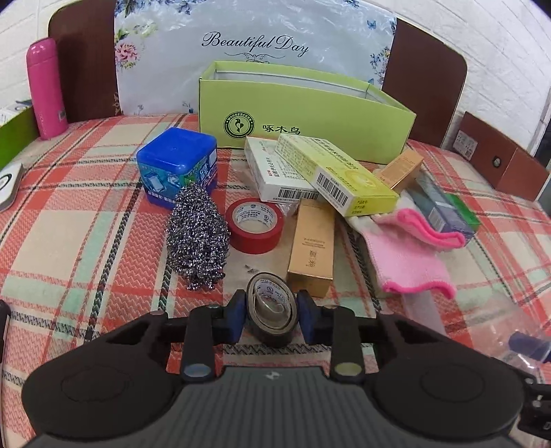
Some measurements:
In terms of distance to the camera, which is greater: the table at (69, 220) or the spot at (454, 170)?
(A) the spot at (454, 170)
(B) the table at (69, 220)
A
What's the depth to the spot at (99, 63)?
(A) 29.8 centimeters
(B) 17.9 centimeters
A
If I'm looking through this camera, how far away is the spot at (87, 131)?
(A) 31.9 centimeters
(B) 19.8 centimeters
A
How far into the scene is the spot at (289, 276), counting from the camera?
(A) 10.7 centimeters
(B) 16.7 centimeters
B
Quick one: depth of the spot at (345, 159)?
(A) 24.5 centimeters
(B) 15.0 centimeters
(C) 9.2 centimeters
(D) 39.9 centimeters
A
Which one is less deep in the scene, the spot at (344, 255) or the spot at (109, 50)?
(A) the spot at (109, 50)
(B) the spot at (344, 255)
B
dist the spot at (345, 159) to the table at (69, 220)?
(A) 15.0 centimeters
(B) 28.1 centimeters
(C) 8.0 centimeters
B
